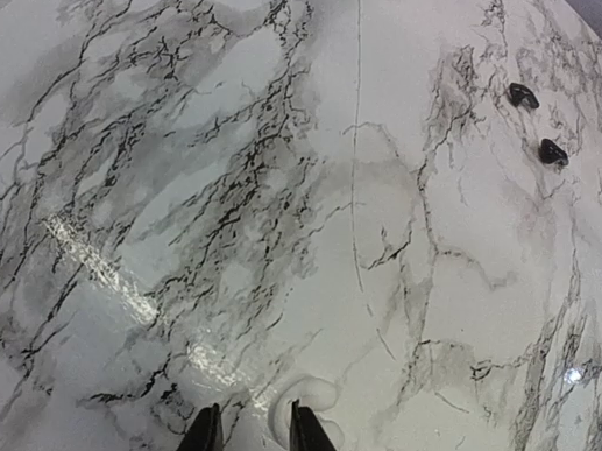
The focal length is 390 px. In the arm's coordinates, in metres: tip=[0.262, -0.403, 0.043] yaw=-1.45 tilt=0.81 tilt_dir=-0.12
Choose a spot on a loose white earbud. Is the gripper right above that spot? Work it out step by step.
Loose white earbud: at (306, 397)
Going straight down, the gripper lands at: (234, 409)
Offset right in the image ≈ 0.026 m
Offset up in the image ≈ 0.003 m
Image right, in the arm's axes = (cos(yaw), sin(yaw)) = (cos(-1.45), sin(-1.45)) = (0.121, -0.993)
Image up, in the arm's axes = (-sin(yaw), cos(yaw)) = (0.993, 0.121)
Move = offset right × image right + offset up × image up = 0.026 × (0.121, -0.993) + 0.003 × (0.993, 0.121) = (0.006, -0.025) m
Goal = tip + move = (0.262, -0.403) + (0.006, -0.025) = (0.268, -0.428) m
Distance to move = √(0.006² + (-0.025)²) = 0.026 m
Lined up (within 0.02 m)? 0.026 ≥ 0.02, so no
